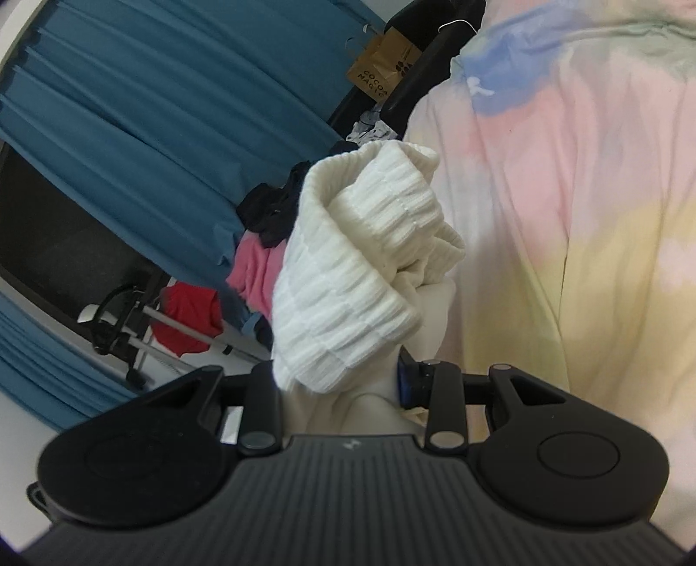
The z-distance from the camera to the spot at (x=197, y=335) is 118 cm.
In this image, the depth of the spot at (x=205, y=304) is roughly 121 cm.
From the spot at (x=87, y=378) to the spot at (x=154, y=331) it is 88 cm.
Looking through the camera, the spot at (x=87, y=378) is about 135 cm away.
From the lens, the spot at (x=528, y=193) is about 31 cm away.
Of the spot at (x=223, y=180) and the spot at (x=154, y=331), the more distant from the viewpoint is the spot at (x=223, y=180).
